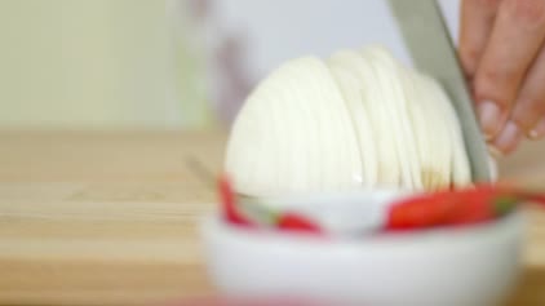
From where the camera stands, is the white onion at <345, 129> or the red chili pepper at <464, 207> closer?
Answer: The red chili pepper is closer.
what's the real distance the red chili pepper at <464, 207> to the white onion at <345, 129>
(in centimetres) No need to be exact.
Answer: It's about 16 cm.
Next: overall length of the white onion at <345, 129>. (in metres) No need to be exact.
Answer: It's about 0.09 m long.
